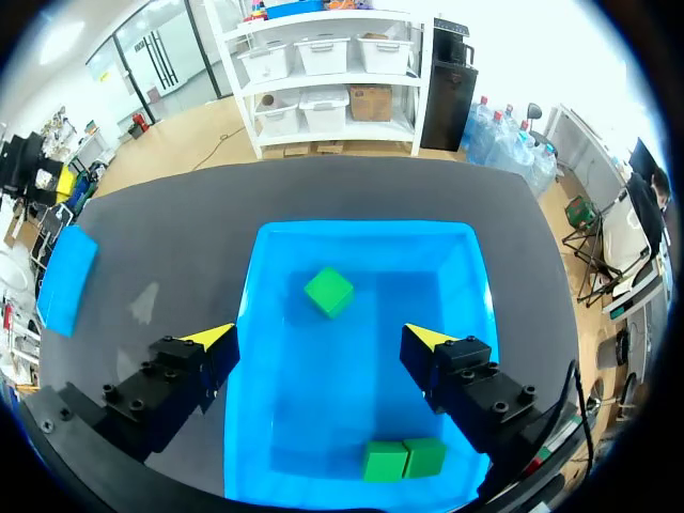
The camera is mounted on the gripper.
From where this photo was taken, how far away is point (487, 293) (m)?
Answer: 0.128 metres
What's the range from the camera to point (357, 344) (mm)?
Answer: 182 millimetres
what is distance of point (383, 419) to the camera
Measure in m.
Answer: 0.145 metres
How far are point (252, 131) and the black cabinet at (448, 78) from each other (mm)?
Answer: 1290 millimetres
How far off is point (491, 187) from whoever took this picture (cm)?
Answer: 26.4 centimetres
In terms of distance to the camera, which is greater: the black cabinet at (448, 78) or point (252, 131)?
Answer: point (252, 131)
